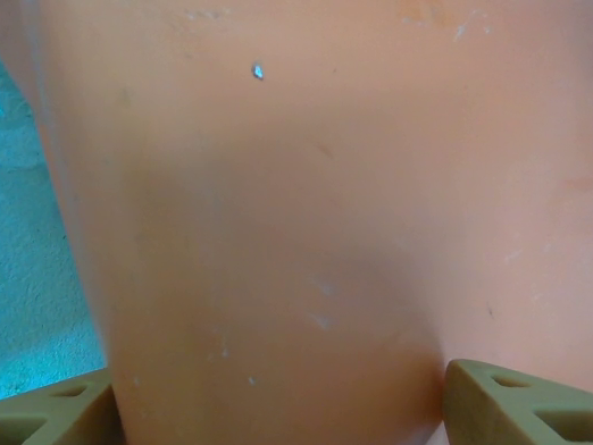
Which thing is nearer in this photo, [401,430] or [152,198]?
[152,198]

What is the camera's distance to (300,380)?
0.084 m

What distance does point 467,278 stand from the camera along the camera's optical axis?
0.112m

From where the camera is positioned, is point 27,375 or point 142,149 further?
point 27,375

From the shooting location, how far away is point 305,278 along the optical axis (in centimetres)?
8.6

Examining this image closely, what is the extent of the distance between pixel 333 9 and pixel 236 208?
0.050 meters

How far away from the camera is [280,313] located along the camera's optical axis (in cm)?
8.3

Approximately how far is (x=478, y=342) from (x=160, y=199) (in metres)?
0.086

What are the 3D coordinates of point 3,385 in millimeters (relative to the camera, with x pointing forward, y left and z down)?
(105, 72, 40)

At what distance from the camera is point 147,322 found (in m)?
0.073

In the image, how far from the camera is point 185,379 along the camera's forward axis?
0.075m

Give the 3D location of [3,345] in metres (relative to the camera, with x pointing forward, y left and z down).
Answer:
(0.105, 0.071, 0.030)

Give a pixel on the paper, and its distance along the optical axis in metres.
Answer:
[319, 179], 0.089 metres

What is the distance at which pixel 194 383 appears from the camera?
2.98 inches

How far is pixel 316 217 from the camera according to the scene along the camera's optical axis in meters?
0.088

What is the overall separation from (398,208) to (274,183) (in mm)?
31
